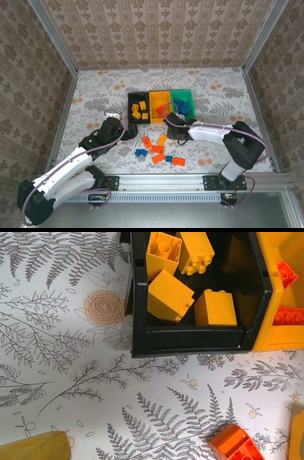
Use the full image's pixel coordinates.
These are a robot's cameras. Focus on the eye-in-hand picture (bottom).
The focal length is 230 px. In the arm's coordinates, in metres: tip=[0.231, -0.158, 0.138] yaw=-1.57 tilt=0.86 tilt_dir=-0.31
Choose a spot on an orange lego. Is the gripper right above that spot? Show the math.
Orange lego: at (244, 459)
Where the gripper would land: (137, 441)
Offset right in the image ~ 0.094 m
Offset up in the image ~ -0.017 m
Image right, in the arm's axes = (cos(yaw), sin(yaw)) = (cos(-1.57), sin(-1.57)) = (0.001, -1.000)
Image up, in the arm's axes = (-sin(yaw), cos(yaw)) = (1.000, 0.001)
Move = offset right * image right + offset up * image up = 0.094 * (0.001, -1.000) + (-0.017) * (1.000, 0.001) = (-0.017, -0.094) m
Goal = tip + move = (0.231, -0.158) + (-0.017, -0.094) = (0.214, -0.252) m
Distance to move = sqrt((-0.017)**2 + (-0.094)**2) = 0.096 m
Lined up (within 0.02 m)? 0.096 >= 0.02, so no
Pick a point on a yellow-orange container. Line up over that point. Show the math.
Yellow-orange container: at (298, 337)
Where the gripper would land: (137, 441)
Offset right in the image ~ 0.161 m
Offset up in the image ~ 0.103 m
Image right, in the arm's axes = (cos(yaw), sin(yaw)) = (cos(-1.57), sin(-1.57)) = (0.001, -1.000)
Image up, in the arm's axes = (-sin(yaw), cos(yaw)) = (1.000, 0.001)
Move = offset right * image right + offset up * image up = 0.161 * (0.001, -1.000) + 0.103 * (1.000, 0.001) = (0.103, -0.161) m
Goal = tip + move = (0.231, -0.158) + (0.103, -0.161) = (0.334, -0.319) m
Distance to move = sqrt(0.103**2 + (-0.161)**2) = 0.191 m
Lined up before moving (within 0.02 m)? 0.191 >= 0.02, so no
